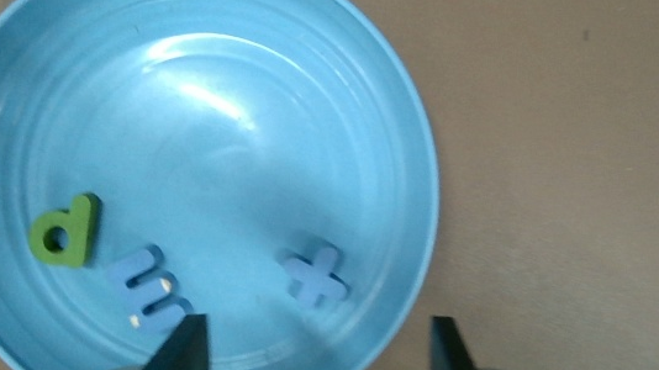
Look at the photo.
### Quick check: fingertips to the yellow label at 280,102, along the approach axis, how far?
No yellow label in view, so I can't say.

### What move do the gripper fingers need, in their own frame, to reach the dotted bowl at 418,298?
This image doesn't seem to have a dotted bowl in it.

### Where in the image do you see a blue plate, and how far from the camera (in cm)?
196,31, 20.4 centimeters

